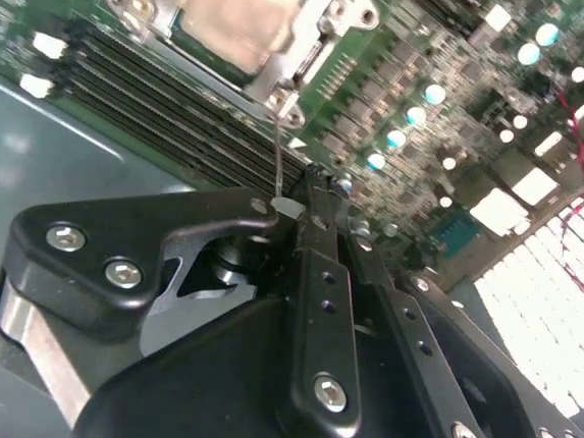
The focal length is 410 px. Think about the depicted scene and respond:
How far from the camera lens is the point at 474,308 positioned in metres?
0.195

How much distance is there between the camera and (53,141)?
7.58 inches

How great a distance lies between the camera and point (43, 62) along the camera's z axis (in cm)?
17.2

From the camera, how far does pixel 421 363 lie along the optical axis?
76 mm

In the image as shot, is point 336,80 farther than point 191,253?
Yes

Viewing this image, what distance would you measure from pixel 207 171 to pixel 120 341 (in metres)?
0.153

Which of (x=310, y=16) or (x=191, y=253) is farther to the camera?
(x=310, y=16)

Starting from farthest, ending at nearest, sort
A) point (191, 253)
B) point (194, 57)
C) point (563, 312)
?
point (194, 57), point (563, 312), point (191, 253)

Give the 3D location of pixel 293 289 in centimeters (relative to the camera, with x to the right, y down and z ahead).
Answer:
(0.0, 1.5, 8.9)

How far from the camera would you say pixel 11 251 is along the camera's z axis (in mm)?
67

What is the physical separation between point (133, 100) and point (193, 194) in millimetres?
119

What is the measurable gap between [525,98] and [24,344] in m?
0.211

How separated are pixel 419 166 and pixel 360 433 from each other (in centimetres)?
16.7

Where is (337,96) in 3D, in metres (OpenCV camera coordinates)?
(0.022, -0.058, 0.192)

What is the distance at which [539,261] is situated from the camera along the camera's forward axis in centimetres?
17.8

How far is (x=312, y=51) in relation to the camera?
17.7 centimetres

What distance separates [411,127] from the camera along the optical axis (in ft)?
0.647

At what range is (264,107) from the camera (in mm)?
194

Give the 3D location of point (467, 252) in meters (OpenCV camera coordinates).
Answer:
(0.093, 0.018, 0.216)

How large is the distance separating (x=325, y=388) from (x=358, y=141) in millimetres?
157

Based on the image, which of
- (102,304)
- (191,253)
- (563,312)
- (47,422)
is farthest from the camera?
(47,422)

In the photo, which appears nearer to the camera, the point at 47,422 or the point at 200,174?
the point at 200,174

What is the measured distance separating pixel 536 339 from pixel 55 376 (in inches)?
6.64
